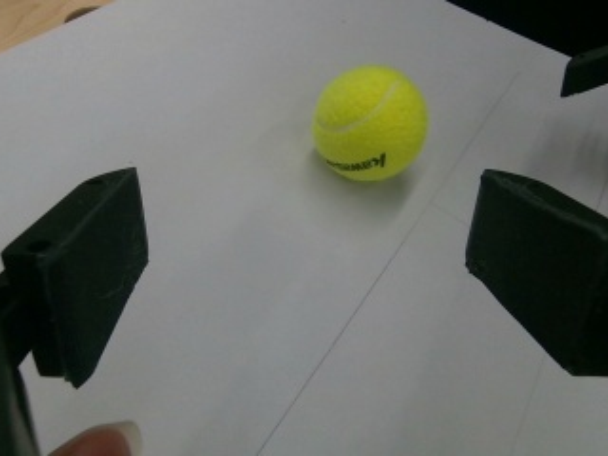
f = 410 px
> Am I right that the tennis ball located at (369,124) is wider than 3 centimeters? Answer yes or no.
Yes.
